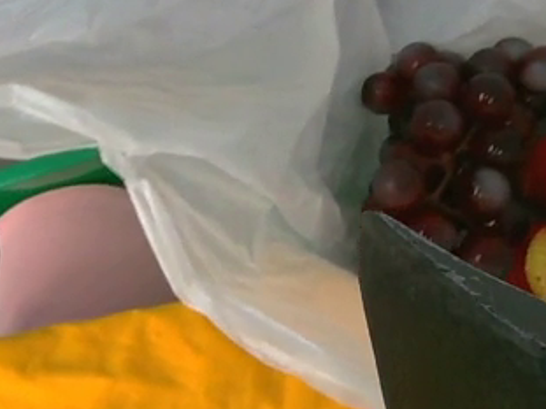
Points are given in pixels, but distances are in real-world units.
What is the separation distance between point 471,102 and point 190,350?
157mm

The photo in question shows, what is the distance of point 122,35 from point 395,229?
4.71 inches

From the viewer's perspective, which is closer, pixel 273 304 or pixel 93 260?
pixel 273 304

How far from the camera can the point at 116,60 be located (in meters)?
0.21

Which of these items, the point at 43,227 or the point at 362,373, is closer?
the point at 362,373

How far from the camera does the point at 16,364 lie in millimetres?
286

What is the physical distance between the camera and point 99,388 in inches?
11.36

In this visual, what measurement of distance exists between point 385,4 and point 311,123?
0.320ft

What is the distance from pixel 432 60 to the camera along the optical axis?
31.1 cm

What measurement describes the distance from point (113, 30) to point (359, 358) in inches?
4.86

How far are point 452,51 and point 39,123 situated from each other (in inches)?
8.14

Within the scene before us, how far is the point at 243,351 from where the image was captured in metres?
0.29

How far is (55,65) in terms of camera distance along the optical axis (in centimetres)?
19.7

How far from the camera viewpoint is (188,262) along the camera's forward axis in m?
0.22

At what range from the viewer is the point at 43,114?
0.638ft

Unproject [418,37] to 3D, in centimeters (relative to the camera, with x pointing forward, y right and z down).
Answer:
(33.6, 7.0, -8.1)

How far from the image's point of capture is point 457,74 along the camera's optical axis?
0.997 ft

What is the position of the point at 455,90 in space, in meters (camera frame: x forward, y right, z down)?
(0.298, 0.077, -0.049)

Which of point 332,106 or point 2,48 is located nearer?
point 2,48

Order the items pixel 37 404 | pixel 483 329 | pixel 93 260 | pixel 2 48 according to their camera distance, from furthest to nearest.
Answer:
pixel 93 260
pixel 37 404
pixel 2 48
pixel 483 329

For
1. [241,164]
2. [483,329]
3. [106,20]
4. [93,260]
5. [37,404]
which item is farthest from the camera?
[93,260]

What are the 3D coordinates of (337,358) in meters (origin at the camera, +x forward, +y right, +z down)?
(0.204, 0.018, 0.043)

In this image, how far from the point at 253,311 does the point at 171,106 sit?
0.07m
